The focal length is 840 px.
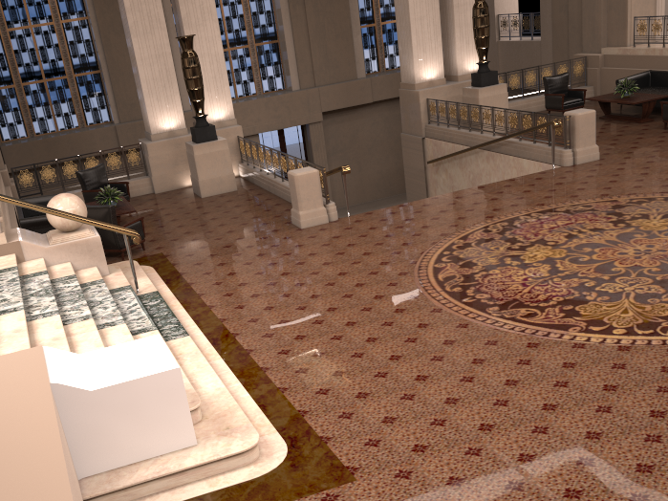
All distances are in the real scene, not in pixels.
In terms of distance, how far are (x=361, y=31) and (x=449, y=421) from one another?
20.8 m

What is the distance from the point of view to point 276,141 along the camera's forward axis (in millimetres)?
25097

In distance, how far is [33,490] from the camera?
4.39m

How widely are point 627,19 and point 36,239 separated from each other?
14409 mm

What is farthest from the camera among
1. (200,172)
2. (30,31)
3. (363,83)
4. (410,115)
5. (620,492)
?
(363,83)

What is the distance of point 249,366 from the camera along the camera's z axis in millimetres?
8062

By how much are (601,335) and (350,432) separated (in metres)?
2.69

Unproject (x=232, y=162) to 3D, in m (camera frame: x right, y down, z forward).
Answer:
(-2.05, -1.76, 17.35)

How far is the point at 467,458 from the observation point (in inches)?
235

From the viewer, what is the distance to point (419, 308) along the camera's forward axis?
29.5 feet

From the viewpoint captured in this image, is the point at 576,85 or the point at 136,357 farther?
the point at 576,85

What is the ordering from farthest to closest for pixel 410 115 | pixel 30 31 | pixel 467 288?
pixel 30 31 → pixel 410 115 → pixel 467 288

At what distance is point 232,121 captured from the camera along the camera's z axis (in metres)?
17.5

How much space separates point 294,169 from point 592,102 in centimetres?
984

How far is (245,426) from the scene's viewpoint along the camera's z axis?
6.54 metres

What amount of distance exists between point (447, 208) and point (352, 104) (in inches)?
511

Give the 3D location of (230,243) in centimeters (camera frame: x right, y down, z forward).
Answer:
(-153, -10, 1255)

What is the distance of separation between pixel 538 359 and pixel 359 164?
1935 centimetres

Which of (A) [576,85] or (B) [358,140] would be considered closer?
(A) [576,85]

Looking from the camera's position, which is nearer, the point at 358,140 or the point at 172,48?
the point at 172,48

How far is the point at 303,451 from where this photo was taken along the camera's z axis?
20.8 ft

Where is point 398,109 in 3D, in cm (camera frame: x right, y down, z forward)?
(193, -421, 2647)

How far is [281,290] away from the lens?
10.2m
